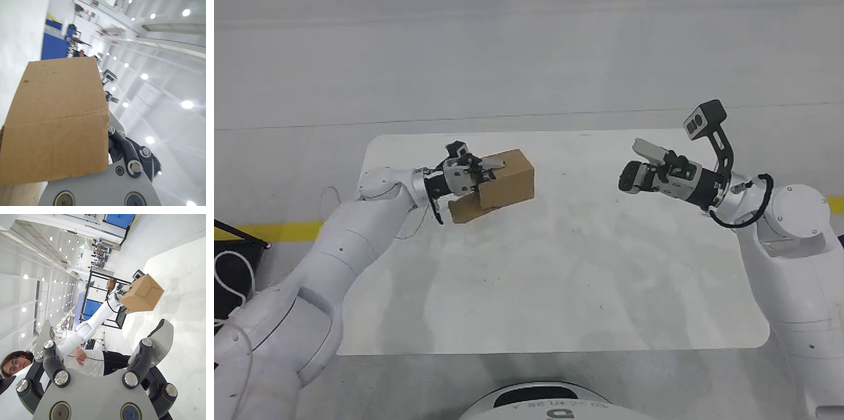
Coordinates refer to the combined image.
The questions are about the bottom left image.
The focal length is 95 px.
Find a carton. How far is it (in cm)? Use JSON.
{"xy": [142, 294], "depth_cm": 26.5}
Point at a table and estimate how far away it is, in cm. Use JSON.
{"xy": [195, 301], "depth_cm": 29.2}
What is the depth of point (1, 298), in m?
2.836
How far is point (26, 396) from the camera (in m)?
0.062
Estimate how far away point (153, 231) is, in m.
1.954
